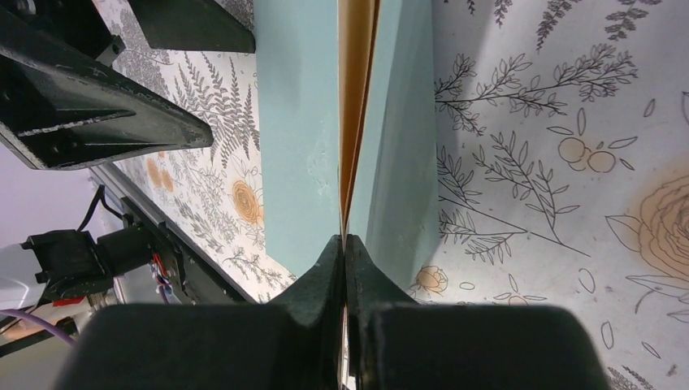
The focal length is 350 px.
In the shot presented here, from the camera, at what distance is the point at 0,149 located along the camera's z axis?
1.976 ft

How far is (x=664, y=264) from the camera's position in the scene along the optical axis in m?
0.123

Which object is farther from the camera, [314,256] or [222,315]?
[314,256]

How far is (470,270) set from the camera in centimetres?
17.8

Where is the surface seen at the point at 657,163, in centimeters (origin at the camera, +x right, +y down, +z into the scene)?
(10.4, -1.2, 11.6)

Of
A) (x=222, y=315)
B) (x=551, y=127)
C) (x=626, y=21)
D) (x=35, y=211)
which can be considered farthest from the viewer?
(x=35, y=211)

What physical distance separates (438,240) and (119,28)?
1.366 feet

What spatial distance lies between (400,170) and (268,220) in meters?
0.172

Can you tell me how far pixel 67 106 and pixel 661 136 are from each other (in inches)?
9.32

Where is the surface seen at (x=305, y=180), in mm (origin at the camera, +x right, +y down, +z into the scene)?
(-30, -13, 246)

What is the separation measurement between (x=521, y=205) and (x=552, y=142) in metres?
0.030

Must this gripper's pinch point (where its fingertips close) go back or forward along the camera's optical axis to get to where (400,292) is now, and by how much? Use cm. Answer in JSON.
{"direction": "back", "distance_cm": 6.3}

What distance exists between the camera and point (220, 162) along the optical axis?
1.050 ft

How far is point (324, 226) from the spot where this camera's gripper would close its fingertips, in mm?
98

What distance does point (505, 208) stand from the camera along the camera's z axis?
156 mm

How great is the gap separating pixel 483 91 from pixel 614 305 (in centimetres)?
10.1

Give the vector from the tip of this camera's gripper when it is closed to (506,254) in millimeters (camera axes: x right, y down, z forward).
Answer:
(74, 8, 13)

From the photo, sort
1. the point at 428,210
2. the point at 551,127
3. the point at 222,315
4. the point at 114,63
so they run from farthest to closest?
the point at 114,63, the point at 428,210, the point at 551,127, the point at 222,315

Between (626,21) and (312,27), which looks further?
(312,27)

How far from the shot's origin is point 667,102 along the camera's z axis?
4.34 inches

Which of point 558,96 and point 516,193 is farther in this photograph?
point 516,193

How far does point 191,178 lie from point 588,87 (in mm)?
360

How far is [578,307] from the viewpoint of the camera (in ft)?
0.485

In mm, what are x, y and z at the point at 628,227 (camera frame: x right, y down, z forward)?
(103, 11, 127)

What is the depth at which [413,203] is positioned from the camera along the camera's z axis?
166 mm

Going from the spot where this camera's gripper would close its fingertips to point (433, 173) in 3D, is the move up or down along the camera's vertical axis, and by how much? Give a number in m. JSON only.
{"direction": "up", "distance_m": 0.031}

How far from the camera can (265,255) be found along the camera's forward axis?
0.318 meters
